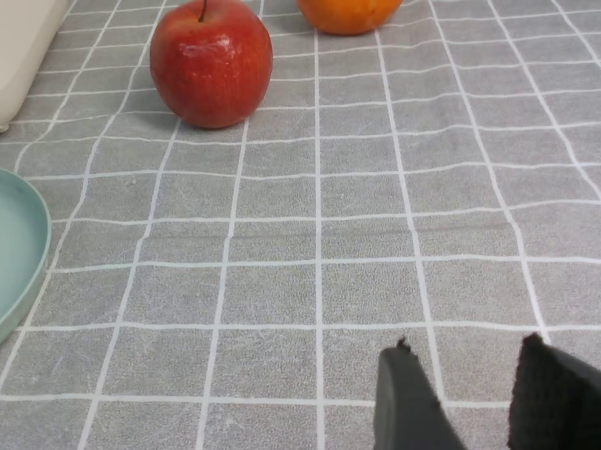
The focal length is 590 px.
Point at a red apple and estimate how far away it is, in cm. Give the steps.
Position in the image: (209, 43)
Endpoints: (150, 64), (272, 64)
Size in pixels = 272 - 150 = 122 px
Actual size ≈ 7.7 cm
Depth = focal length × actual size / size in pixels = 590 × 7.7 / 122 = 37.2 cm
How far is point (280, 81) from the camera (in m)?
0.44
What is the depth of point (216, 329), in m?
0.28
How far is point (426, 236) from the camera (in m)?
0.30
